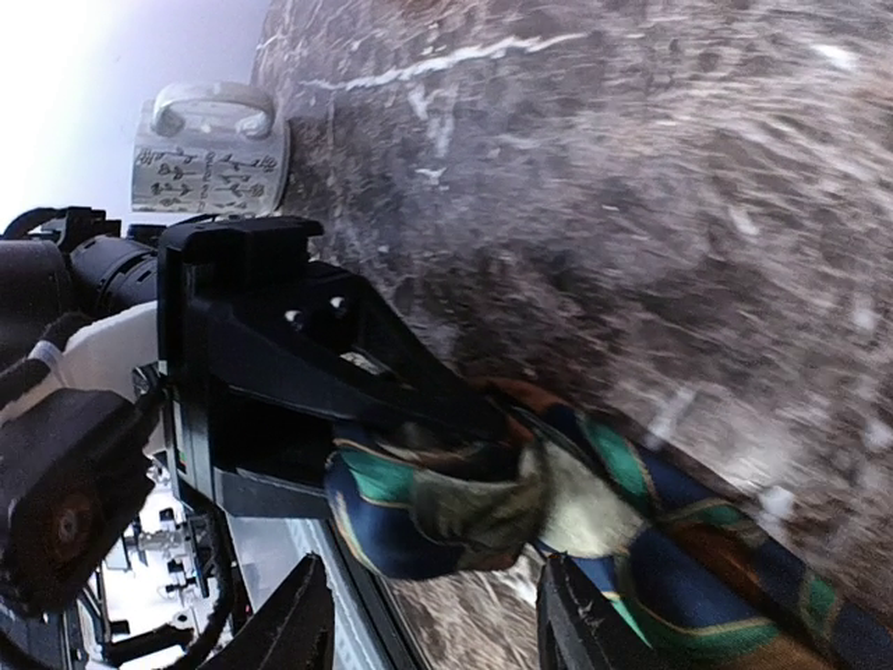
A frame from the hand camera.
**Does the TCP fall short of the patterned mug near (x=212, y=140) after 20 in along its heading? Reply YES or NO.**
NO

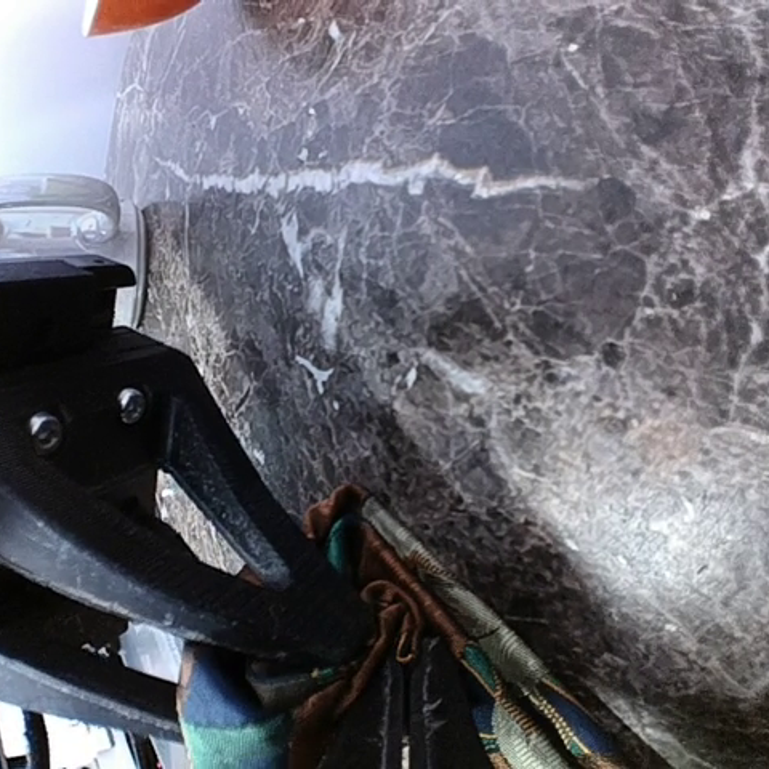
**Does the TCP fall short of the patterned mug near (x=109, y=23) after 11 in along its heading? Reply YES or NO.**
NO

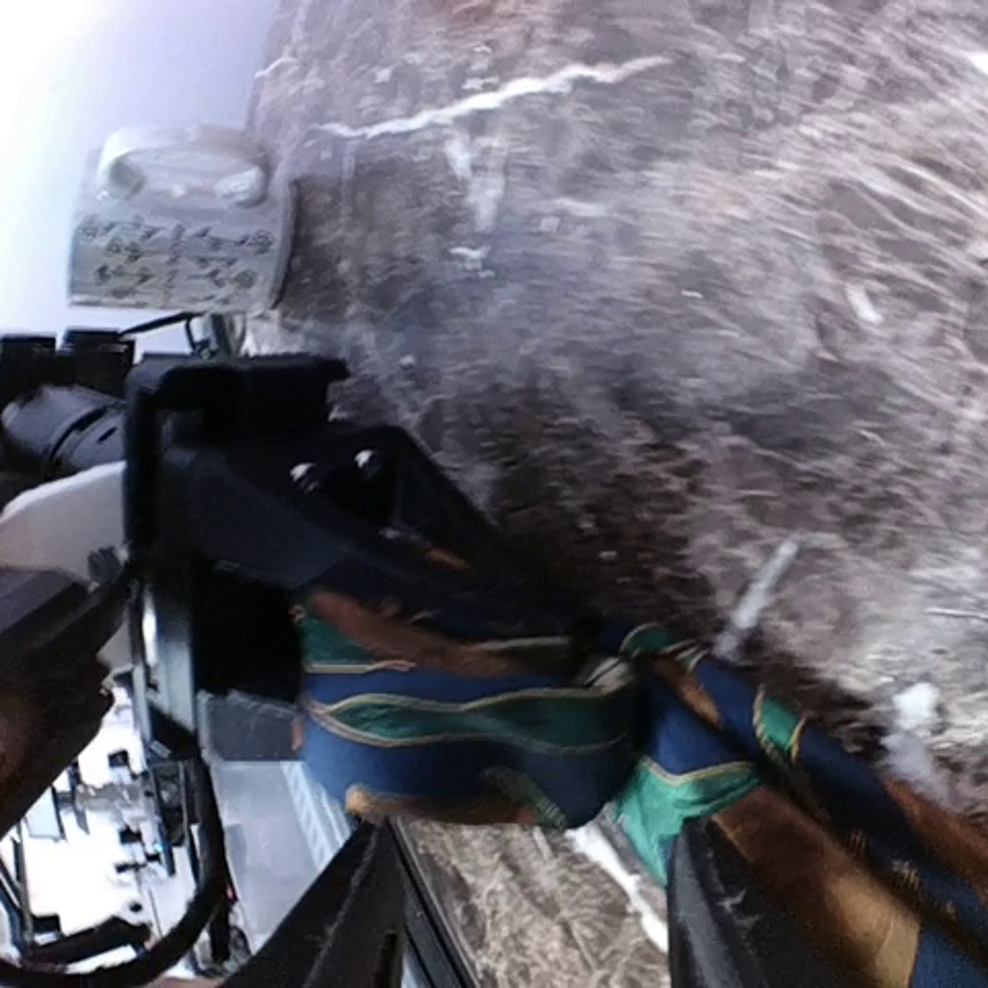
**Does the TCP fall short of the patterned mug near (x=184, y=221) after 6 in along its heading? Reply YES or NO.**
YES

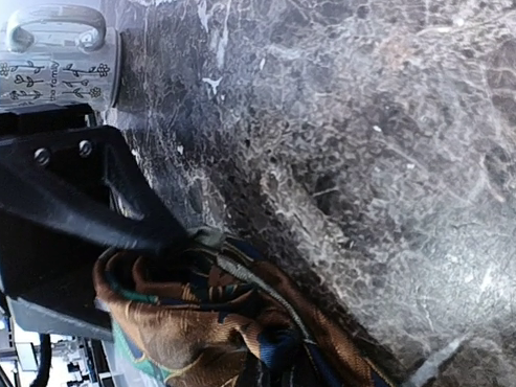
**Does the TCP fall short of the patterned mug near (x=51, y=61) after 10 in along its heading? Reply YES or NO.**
NO

